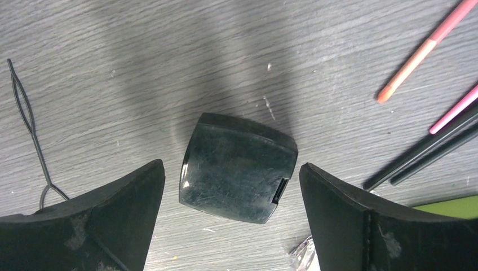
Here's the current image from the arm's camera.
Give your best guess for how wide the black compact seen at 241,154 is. I'd estimate 0.062 meters.
